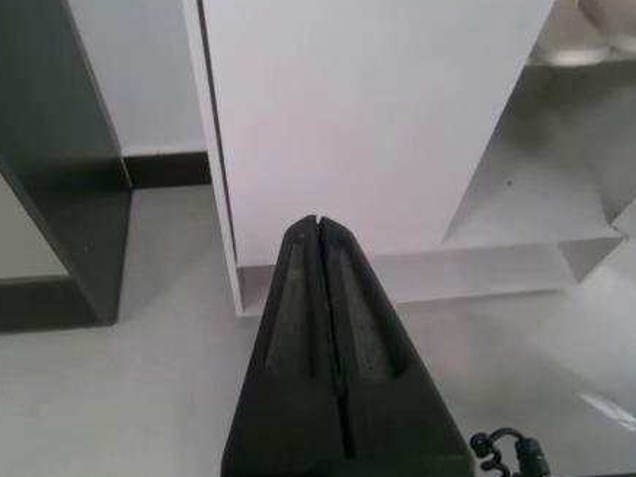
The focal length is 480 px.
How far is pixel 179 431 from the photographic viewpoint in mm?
529

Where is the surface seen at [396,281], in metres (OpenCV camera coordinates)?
(0.104, 0.058, 0.648)

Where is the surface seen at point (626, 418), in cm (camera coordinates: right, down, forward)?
(36.4, 21.4, 58.3)

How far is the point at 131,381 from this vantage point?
55.7cm

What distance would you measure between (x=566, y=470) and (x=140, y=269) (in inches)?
22.85

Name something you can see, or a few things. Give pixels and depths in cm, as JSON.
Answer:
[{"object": "floor", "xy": [35, 393], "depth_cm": 53.9}]

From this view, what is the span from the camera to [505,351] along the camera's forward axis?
2.036 ft

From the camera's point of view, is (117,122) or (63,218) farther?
(117,122)

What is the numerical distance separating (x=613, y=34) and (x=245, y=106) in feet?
1.025

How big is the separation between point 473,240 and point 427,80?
0.246 meters

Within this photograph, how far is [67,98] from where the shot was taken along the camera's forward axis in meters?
0.500

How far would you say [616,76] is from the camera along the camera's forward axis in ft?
1.827

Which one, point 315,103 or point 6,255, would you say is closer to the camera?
point 315,103

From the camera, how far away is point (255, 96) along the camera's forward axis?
346 mm

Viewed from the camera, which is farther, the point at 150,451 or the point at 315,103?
the point at 150,451

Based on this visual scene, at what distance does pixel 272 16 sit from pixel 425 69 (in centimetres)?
11.6

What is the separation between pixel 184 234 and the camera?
0.696m

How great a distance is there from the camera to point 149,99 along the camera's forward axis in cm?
62.6
